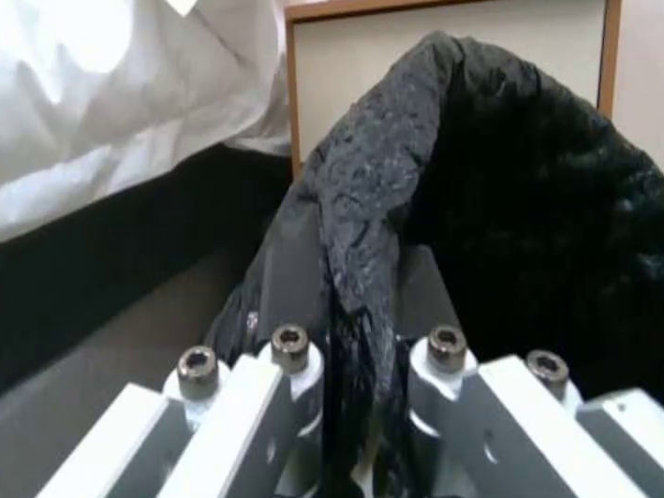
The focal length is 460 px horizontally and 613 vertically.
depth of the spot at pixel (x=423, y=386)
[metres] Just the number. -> 0.091
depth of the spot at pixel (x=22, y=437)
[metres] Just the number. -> 0.421
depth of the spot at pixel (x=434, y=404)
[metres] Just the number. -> 0.091
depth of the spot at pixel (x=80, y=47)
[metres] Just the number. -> 0.367
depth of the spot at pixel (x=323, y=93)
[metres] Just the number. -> 0.619
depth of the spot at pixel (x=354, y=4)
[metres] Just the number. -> 0.561
